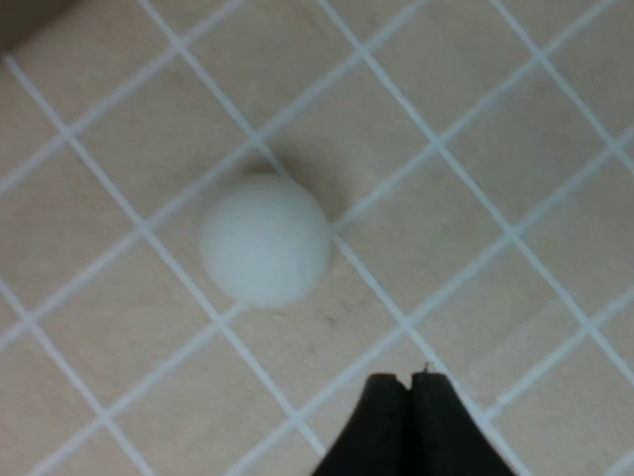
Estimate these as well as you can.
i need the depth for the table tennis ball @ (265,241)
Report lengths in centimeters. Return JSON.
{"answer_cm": 20.6}
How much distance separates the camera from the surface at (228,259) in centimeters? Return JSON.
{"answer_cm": 20.9}
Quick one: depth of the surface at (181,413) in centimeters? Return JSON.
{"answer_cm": 24.0}
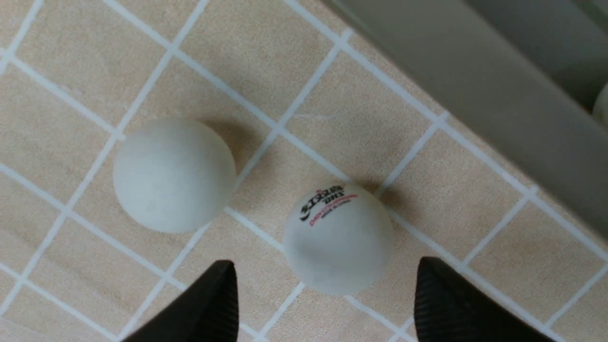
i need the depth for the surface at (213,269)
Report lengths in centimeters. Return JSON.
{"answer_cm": 10.7}
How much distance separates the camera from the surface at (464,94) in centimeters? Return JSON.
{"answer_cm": 7.5}
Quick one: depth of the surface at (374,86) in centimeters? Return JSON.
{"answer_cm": 16.1}
